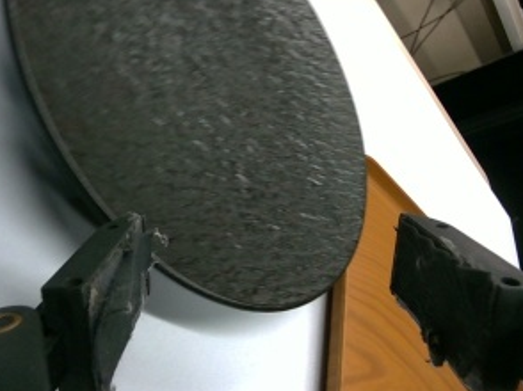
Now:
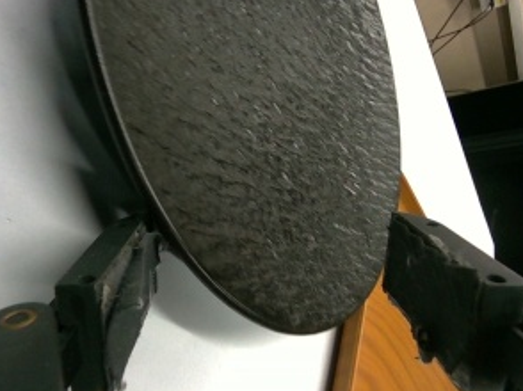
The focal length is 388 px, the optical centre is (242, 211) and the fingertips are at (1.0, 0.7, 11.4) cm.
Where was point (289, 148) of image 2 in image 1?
[242, 151]
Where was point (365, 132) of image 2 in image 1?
[323, 127]
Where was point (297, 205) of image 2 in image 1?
[258, 200]
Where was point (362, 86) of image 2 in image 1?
[312, 86]
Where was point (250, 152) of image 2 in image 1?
[201, 160]
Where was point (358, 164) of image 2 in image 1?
[320, 157]
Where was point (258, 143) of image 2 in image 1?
[209, 151]
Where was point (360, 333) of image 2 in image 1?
[344, 310]
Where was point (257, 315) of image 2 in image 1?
[215, 295]
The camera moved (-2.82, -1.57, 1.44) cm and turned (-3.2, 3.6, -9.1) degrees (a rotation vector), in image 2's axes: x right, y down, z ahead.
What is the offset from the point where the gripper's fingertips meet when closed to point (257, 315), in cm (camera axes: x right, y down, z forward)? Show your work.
Match in image 1: (215, 295)
Lens distortion: small
Without the rotation = (215, 295) rotated by (3.2, -3.6, 9.1) degrees = (180, 266)
Disparity in x = 180 - 257 = -77 px
Pixels from centre = 180 - 242 = -62 px
Depth = (focal length * move right - pixels from centre * move ahead) / disparity = (388 * (-2.82) - (-62) * 1.44) / (-77) = (-1094.16 - (-89.28)) / (-77) = -1004.88 / (-77) = 13.1 cm
Right of the camera = (x - centre x) * depth / focal length = (257 - 242) * 13.1 / 388 = 0.5 cm
Down from the camera = (y - centre y) * depth / focal length = (315 - 211) * 13.1 / 388 = 3.5 cm
From the fingertips = (right, down, depth) - fingertips = (0.5, 3.5, 13.1) - (1.0, 0.7, 11.4) = (-0.5, 2.8, 1.7) cm
Between the fingers? no
